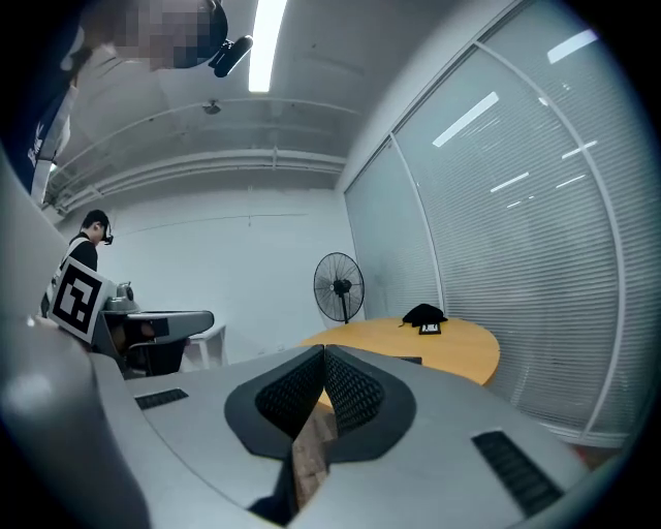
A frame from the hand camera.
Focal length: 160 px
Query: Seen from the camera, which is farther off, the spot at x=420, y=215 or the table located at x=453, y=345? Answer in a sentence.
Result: Of the spot at x=420, y=215 and the table located at x=453, y=345, the one with the larger depth is the spot at x=420, y=215.
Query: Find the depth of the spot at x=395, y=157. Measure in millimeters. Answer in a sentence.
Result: Along the camera's viewing axis, the spot at x=395, y=157 is 1222 millimeters out.
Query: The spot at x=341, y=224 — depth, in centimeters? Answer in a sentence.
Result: From the viewpoint of this photo, the spot at x=341, y=224 is 224.6 centimeters away.
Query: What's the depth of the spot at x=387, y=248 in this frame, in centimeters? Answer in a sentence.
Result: The spot at x=387, y=248 sits 147.6 centimeters from the camera.
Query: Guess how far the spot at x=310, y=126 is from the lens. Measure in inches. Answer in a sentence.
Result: The camera sees the spot at x=310, y=126 at a depth of 75.3 inches.
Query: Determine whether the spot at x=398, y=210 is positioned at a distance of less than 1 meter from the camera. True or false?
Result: false
